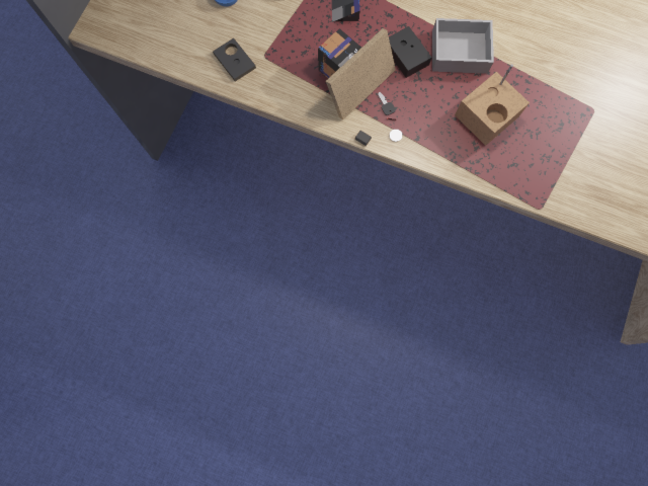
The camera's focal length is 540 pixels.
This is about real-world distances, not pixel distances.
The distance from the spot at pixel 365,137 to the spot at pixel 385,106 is 8.0 centimeters.
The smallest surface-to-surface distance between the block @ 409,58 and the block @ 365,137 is 14.9 centimeters.
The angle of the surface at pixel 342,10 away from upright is 59°.
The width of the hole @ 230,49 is 2.6 centimeters.
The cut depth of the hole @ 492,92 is 0.4 centimeters.
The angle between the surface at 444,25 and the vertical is 1°.
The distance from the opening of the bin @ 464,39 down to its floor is 3.6 centimeters.
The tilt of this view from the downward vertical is 14°.
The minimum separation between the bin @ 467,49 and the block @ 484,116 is 3.0 centimeters.
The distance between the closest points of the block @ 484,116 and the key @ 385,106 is 11.6 centimeters.
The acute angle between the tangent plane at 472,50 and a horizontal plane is 0°.
